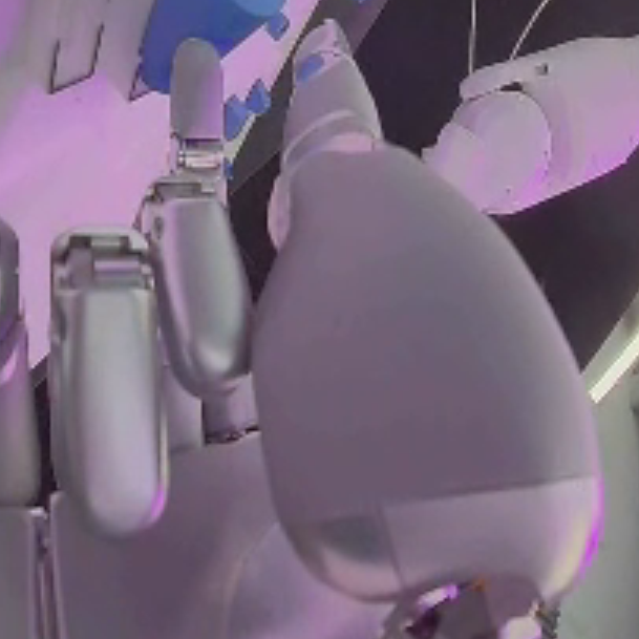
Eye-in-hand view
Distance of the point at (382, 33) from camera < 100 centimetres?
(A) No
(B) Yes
B
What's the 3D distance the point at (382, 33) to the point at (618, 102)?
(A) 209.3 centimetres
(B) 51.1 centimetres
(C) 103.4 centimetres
B
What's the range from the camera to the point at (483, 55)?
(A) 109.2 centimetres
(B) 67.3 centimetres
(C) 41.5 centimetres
B
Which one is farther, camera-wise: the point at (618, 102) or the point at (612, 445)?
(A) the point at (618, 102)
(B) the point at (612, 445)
B
